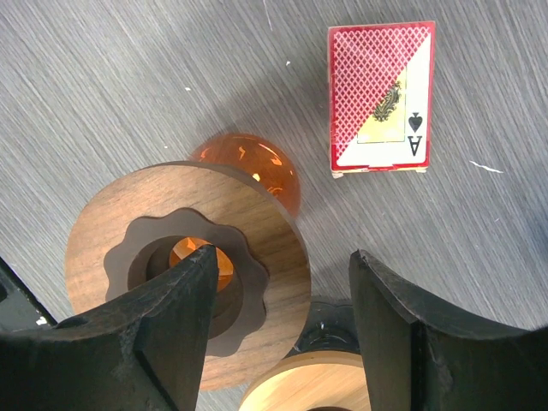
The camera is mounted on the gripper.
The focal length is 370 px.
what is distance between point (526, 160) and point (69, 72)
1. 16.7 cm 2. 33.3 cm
2. 33.3 cm
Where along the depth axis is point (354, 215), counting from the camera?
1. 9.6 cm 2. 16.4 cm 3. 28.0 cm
3. 28.0 cm
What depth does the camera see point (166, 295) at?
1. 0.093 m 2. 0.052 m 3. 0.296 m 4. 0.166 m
1. 0.093 m
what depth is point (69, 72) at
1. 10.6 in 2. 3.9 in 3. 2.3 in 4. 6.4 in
1. 10.6 in
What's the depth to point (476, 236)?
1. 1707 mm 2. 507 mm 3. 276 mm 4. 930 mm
3. 276 mm
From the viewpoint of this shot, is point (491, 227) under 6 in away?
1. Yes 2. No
2. No
